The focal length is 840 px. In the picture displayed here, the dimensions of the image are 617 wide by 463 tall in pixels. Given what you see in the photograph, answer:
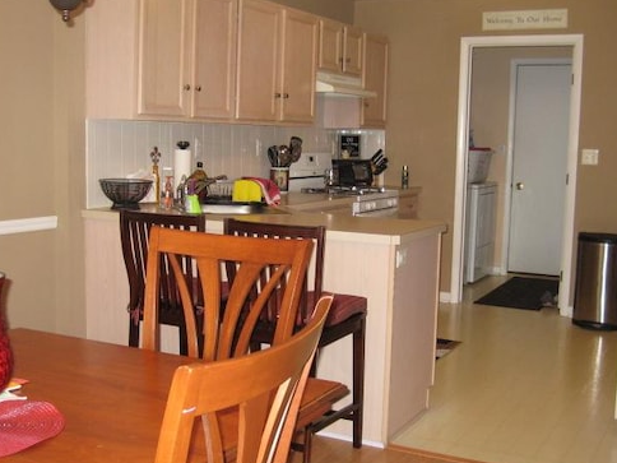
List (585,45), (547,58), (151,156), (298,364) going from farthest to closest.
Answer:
(547,58), (585,45), (151,156), (298,364)

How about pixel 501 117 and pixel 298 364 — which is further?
pixel 501 117

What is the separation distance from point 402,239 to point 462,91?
3.43m

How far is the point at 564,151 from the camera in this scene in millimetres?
7909

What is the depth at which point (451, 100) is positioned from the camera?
660 centimetres

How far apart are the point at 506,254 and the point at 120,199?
4.97 meters

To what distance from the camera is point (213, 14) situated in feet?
14.6

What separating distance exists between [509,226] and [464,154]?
1.75m

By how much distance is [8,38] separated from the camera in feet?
11.9

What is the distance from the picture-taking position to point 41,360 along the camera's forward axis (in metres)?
1.92

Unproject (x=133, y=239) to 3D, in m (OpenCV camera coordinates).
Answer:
(-0.68, 0.03, 3.23)

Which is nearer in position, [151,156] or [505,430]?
[505,430]

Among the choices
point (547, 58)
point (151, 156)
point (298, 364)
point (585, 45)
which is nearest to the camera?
point (298, 364)

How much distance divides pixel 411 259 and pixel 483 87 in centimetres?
481

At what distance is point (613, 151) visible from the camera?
6151 millimetres

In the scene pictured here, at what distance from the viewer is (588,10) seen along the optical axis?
242 inches

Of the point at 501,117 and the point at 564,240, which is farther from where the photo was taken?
the point at 501,117

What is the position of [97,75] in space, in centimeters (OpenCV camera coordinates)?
(-100, -74, 396)

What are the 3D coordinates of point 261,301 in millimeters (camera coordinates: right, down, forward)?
(-117, 176, 2109)

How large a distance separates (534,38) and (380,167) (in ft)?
4.86

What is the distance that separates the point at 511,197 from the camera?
8.09 m

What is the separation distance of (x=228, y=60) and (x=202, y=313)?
1.79 metres

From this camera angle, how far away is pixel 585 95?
6.20 metres
